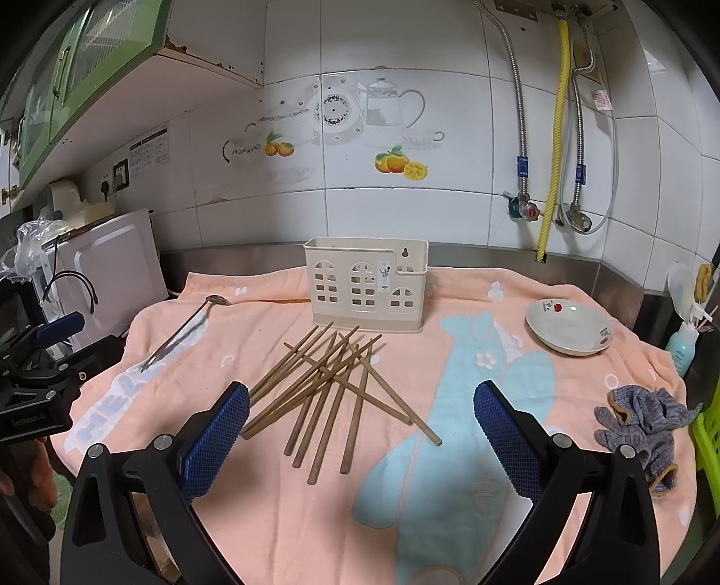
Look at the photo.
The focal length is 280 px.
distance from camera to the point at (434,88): 38.6 cm
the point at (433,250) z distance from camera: 51.6 cm
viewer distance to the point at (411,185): 48.6 cm
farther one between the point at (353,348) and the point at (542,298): The point at (542,298)
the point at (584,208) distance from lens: 40.7 cm
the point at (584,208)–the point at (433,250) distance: 35.7 cm
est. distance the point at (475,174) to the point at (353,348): 39.5 cm
